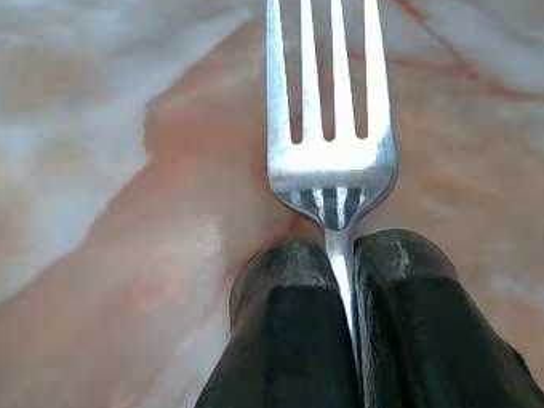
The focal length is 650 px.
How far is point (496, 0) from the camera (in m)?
0.211
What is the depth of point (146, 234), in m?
0.141
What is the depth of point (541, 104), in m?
0.177
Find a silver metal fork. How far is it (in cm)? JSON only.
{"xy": [332, 181], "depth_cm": 12.6}
